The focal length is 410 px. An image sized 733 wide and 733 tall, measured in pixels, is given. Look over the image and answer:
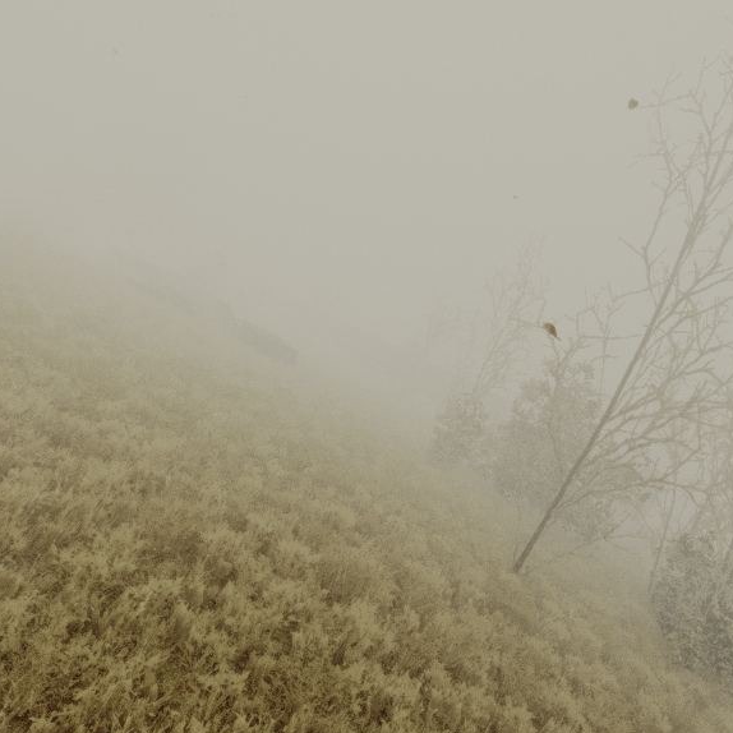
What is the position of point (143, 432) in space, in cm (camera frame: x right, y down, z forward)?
(-415, 126, 776)

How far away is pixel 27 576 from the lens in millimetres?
4327

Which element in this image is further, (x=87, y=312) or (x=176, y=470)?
(x=87, y=312)

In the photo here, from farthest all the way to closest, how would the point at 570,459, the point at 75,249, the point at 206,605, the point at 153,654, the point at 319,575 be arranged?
1. the point at 75,249
2. the point at 570,459
3. the point at 319,575
4. the point at 206,605
5. the point at 153,654

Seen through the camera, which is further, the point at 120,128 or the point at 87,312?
the point at 120,128

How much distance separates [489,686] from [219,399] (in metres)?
9.65

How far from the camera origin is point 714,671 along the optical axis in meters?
9.59

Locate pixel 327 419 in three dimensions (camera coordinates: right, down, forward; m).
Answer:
(-1.57, 2.23, 16.74)

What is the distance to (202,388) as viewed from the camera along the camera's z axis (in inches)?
461

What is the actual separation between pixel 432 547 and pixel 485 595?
5.05 feet

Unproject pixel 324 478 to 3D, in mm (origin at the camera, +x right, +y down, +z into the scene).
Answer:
(-977, 2699, 9711)

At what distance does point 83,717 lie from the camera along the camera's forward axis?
3.14 metres

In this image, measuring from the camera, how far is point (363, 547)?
7.86 metres

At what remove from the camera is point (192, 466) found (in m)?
8.00

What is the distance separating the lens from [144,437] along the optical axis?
26.3 feet

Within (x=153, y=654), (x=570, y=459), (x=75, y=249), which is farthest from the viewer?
(x=75, y=249)

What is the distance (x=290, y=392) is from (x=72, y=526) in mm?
13207

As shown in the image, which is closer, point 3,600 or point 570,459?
point 3,600

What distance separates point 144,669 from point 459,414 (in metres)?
16.1
